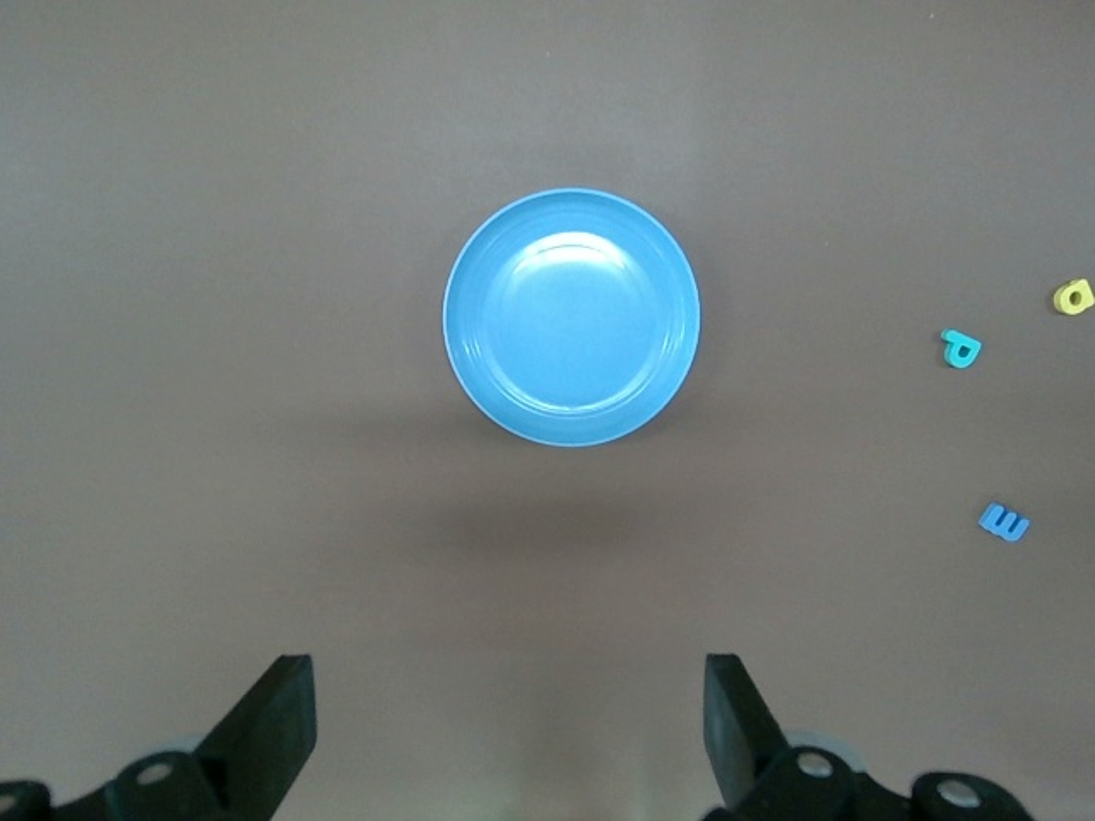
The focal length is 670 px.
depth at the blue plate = 52.3 centimetres
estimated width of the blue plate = 19.7 centimetres
